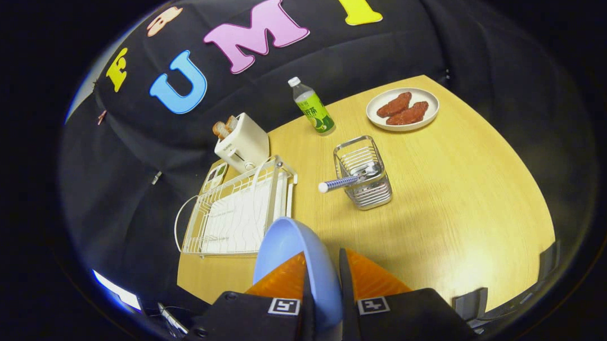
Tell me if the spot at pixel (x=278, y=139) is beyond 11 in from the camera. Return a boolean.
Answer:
True
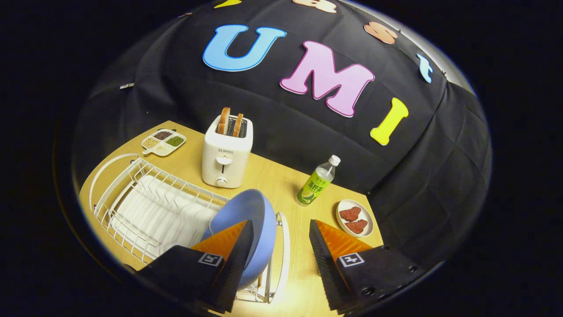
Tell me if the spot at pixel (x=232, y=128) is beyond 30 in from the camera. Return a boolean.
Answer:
False
